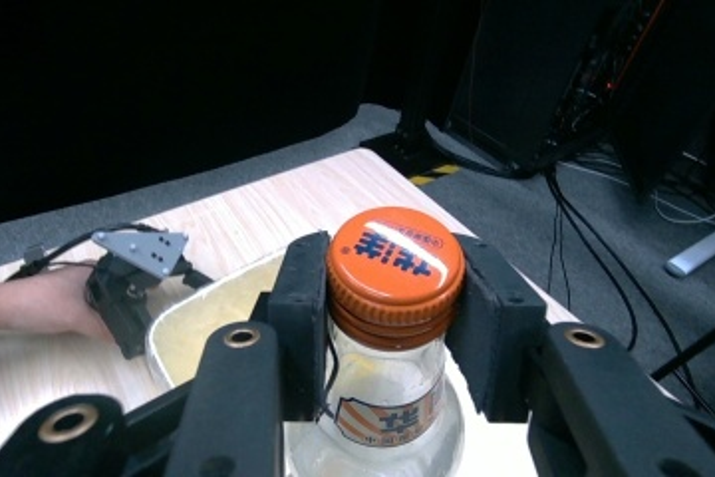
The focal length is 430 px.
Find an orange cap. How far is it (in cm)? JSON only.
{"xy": [394, 257], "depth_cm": 8.8}
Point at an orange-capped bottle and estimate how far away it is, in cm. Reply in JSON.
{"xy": [388, 428], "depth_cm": 9.9}
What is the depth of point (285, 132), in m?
1.58
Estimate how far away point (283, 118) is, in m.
1.54
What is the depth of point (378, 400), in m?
0.09
